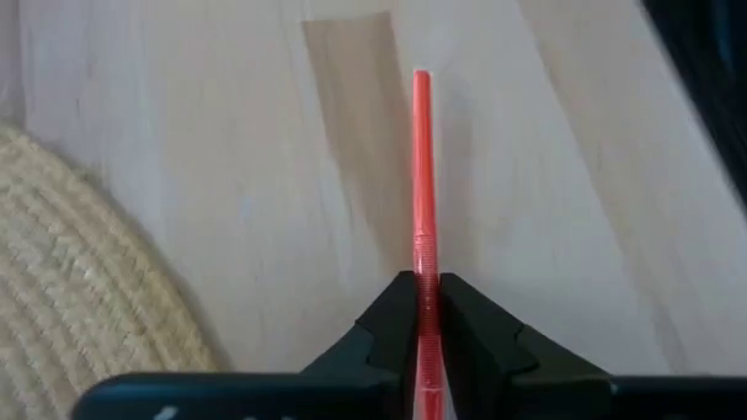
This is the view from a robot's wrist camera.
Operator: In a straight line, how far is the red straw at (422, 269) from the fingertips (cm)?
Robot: 1.1 cm
